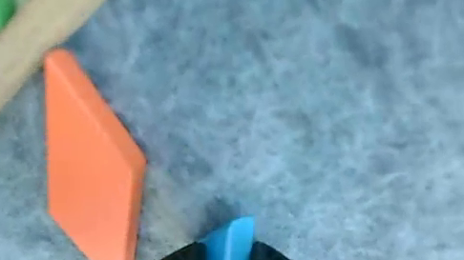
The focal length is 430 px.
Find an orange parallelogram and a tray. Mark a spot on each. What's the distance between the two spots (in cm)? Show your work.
Orange parallelogram: at (92, 168), depth ~ 11.2 cm
Tray: at (22, 37), depth ~ 10.2 cm
Difference in the image plane ~ 3.3 cm
Depth difference = 11.2 - 10.2 = 1.0 cm
Total distance = sqrt(difference in the image plane**2 + depth difference**2) = sqrt(3.3**2 + 1.0**2) = 3.4 cm
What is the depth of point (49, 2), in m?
0.097
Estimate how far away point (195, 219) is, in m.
0.128
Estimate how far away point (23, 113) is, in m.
0.121
